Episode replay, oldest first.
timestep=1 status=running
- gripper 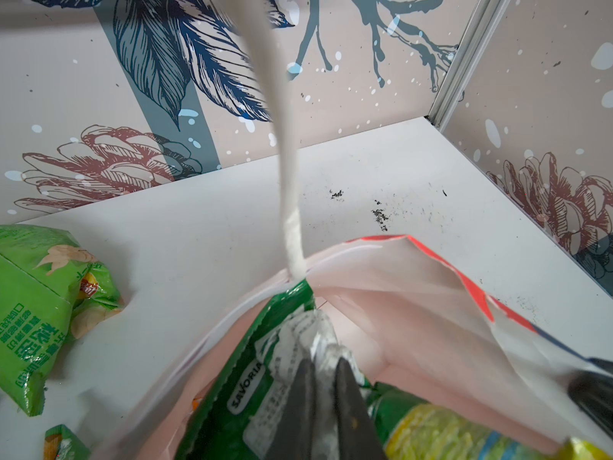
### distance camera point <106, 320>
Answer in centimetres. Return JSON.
{"answer_cm": 36}

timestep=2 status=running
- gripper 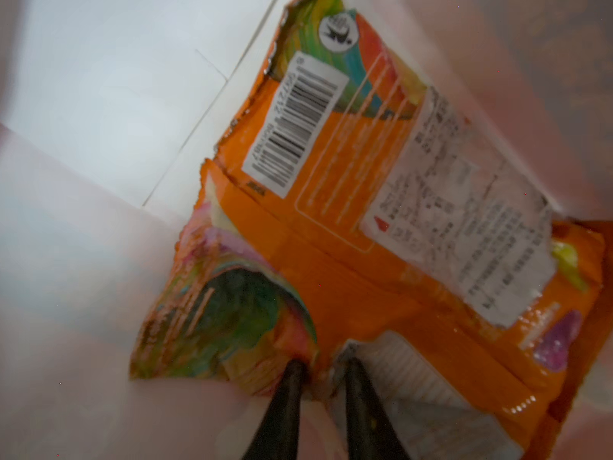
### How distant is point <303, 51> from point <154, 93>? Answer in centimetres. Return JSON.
{"answer_cm": 5}

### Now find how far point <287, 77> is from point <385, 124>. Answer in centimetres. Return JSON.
{"answer_cm": 3}

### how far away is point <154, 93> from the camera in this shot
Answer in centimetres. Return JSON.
{"answer_cm": 9}

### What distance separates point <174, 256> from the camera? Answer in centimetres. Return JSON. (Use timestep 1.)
{"answer_cm": 41}

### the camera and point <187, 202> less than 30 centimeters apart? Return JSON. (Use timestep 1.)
{"answer": false}

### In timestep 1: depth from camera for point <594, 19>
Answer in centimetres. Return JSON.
{"answer_cm": 36}

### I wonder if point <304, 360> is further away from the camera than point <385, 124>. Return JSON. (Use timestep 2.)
{"answer": true}

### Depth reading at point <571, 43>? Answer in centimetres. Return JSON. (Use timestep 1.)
{"answer_cm": 39}

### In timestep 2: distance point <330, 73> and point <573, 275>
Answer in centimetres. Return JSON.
{"answer_cm": 11}

